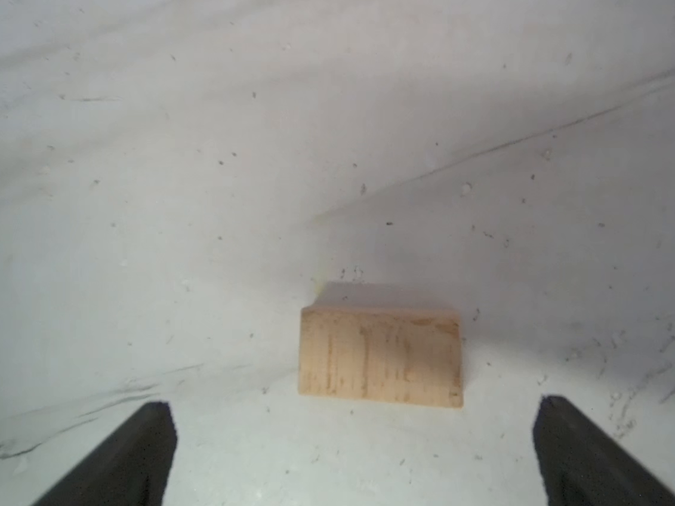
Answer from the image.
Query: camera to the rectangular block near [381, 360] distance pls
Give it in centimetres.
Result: Approximately 14.4 centimetres.
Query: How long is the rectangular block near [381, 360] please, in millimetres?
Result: Approximately 59 millimetres.
